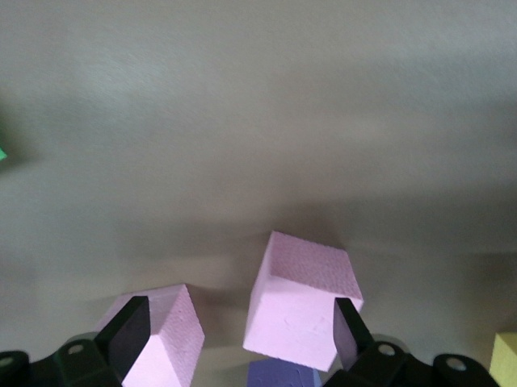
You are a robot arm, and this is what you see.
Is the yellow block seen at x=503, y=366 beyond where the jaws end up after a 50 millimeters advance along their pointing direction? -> yep
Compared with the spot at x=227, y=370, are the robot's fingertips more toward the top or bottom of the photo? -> top
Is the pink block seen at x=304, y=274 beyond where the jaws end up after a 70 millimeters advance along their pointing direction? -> nope
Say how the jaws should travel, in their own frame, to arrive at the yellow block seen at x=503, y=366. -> right: 209 millimeters; down: 85 millimeters; forward: 85 millimeters
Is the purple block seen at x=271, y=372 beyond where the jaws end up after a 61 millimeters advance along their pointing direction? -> yep
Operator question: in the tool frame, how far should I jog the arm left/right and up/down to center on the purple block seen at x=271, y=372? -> right: 20 millimeters; down: 102 millimeters
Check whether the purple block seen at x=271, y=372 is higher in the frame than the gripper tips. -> nope
